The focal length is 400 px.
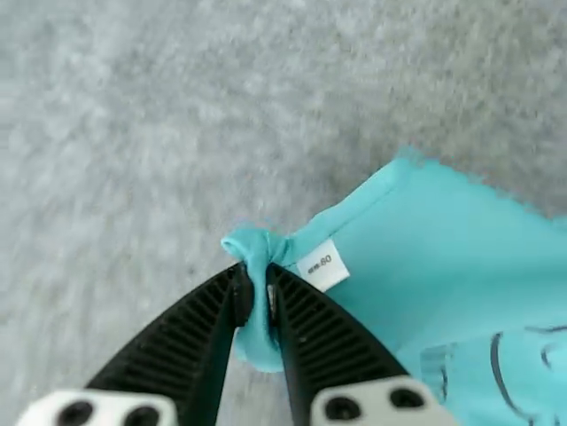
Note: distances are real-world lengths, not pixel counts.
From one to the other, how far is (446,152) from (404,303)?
2.42 inches

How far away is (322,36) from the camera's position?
143 mm

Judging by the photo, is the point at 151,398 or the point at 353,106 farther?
the point at 353,106

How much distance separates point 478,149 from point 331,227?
6.8 cm

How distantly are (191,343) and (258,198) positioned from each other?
0.254 feet

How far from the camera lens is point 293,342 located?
94mm

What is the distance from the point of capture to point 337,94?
0.149 m

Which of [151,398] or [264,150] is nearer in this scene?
[151,398]

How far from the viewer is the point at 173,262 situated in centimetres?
16.7

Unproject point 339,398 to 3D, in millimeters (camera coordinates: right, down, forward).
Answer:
(12, 35, 74)

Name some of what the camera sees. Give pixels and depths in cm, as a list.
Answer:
- small white sewn-in label (322, 264): 13.8 cm

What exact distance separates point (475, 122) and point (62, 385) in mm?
209

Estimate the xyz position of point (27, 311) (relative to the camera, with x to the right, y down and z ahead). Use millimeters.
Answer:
(-104, 44, 172)

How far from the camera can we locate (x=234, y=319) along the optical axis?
0.389 ft

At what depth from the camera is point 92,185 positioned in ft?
0.510

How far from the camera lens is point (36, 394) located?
186 mm

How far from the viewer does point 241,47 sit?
0.469 ft
